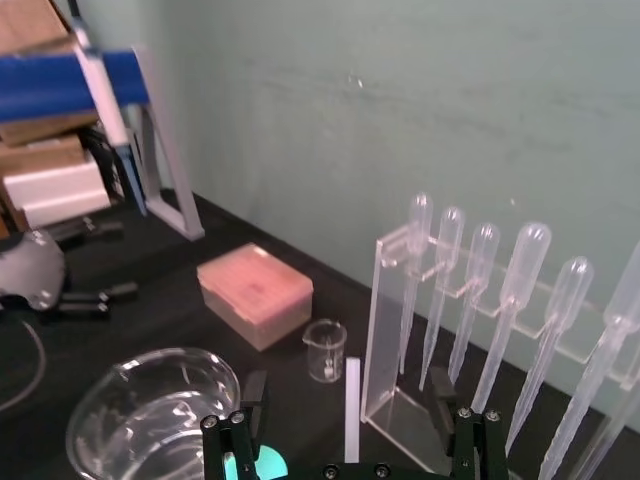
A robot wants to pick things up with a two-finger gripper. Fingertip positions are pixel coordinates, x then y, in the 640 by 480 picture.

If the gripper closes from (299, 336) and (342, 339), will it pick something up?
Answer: No

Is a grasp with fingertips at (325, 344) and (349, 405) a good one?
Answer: No

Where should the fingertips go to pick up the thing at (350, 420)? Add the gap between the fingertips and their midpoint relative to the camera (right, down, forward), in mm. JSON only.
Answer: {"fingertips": [[323, 421], [379, 426]], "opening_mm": 29, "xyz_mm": [14, 90, 200]}

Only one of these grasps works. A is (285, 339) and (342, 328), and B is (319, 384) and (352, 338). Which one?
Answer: B

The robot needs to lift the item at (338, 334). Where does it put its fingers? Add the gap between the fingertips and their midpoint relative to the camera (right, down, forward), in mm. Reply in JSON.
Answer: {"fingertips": [[296, 376], [349, 336]], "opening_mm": 76, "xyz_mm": [1, 110, 397]}

